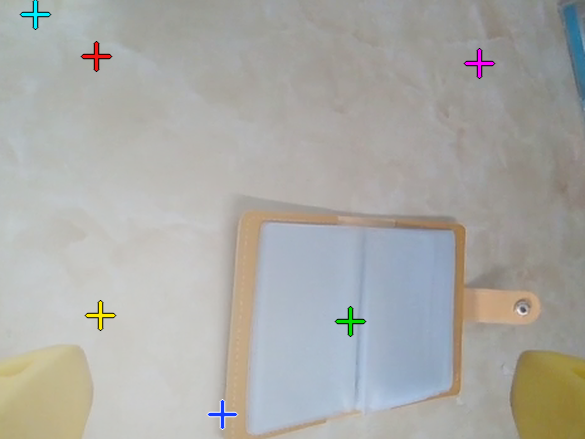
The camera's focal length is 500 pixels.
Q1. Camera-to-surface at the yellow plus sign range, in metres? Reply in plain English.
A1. About 0.195 m.

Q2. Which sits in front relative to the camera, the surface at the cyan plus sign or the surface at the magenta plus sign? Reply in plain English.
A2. The surface at the cyan plus sign.

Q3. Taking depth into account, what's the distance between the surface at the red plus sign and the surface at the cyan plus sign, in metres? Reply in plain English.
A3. I get 0.025 m.

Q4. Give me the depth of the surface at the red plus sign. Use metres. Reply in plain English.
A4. Around 0.192 m.

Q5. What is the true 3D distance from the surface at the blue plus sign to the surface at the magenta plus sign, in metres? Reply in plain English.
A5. It's about 0.270 m.

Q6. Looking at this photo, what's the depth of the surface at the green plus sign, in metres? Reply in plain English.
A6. Maybe 0.254 m.

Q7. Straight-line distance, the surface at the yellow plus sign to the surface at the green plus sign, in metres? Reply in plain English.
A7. Roughly 0.121 m.

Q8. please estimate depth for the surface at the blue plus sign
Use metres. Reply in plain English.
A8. Its depth is about 0.225 m.

